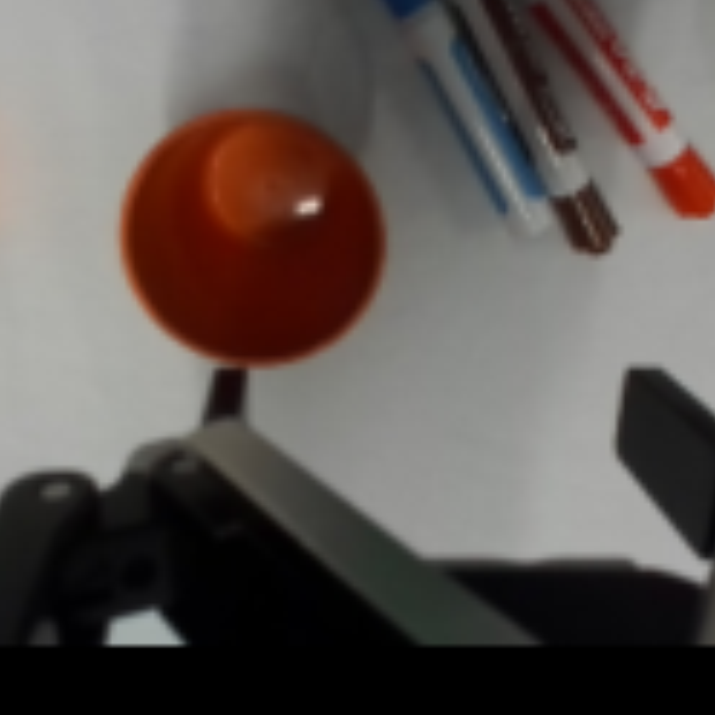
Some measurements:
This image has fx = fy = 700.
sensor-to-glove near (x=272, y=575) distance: glove not visible
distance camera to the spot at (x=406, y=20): 9.4 in
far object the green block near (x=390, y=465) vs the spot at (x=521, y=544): not in view
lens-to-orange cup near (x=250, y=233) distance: 11.1 in
